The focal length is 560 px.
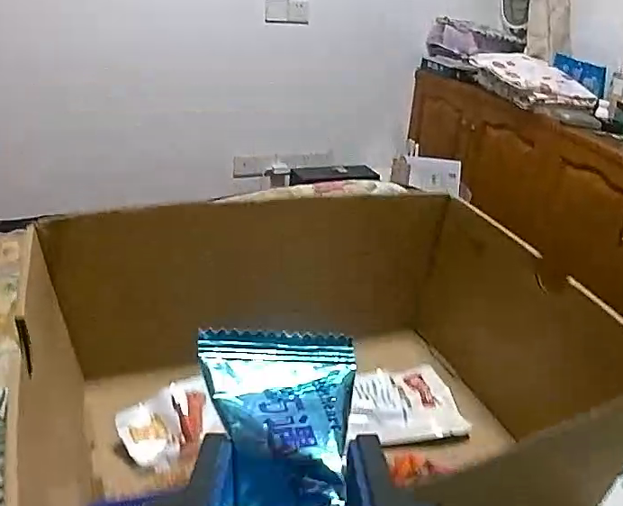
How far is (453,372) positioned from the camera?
41.8 centimetres

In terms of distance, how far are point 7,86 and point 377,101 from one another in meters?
1.44

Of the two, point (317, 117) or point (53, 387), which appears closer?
point (53, 387)

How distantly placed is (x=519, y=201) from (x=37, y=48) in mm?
1703

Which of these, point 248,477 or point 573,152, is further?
point 573,152

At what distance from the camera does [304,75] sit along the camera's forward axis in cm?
206.0

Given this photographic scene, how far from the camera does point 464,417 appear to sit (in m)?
0.38

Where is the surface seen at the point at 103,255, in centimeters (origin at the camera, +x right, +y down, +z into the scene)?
(-13.2, 0.0, 33.5)

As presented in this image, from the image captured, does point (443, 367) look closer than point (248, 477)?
No

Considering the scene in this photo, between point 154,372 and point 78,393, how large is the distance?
0.07 metres

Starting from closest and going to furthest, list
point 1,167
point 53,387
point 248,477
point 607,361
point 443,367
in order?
1. point 248,477
2. point 53,387
3. point 607,361
4. point 443,367
5. point 1,167

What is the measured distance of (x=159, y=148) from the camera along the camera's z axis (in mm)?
1960

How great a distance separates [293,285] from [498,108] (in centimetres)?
166.2

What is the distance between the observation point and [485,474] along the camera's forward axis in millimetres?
184

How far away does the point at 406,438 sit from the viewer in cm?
33.8

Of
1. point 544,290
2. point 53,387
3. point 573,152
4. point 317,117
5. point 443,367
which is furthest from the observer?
point 317,117

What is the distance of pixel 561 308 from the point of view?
0.32m

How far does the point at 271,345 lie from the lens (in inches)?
5.30

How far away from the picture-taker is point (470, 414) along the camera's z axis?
379 mm

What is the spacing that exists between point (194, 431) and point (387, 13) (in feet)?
6.84

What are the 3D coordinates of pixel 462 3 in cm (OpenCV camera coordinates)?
(64.7, -108.5, 215.3)

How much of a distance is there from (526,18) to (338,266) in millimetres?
2137

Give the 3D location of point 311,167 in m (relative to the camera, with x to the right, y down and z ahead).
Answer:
(0.003, -0.351, 2.265)
